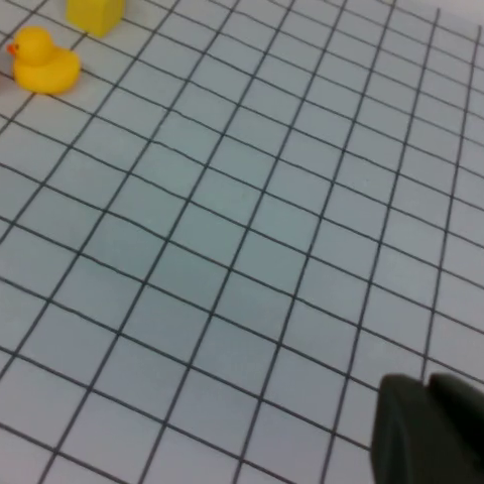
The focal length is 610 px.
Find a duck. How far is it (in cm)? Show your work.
Pixel: (46, 68)
Endpoints: (22, 87), (56, 45)
Size in pixels = √((56 − 22)² + (87 − 45)²) = 54 px
Real size ≈ 4.1 cm
Depth = focal length × real size / size in pixels = 610 × 4.1 / 54 = 46.3 cm
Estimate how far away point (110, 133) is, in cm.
46.9
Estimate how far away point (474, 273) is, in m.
0.477
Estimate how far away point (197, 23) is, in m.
0.564
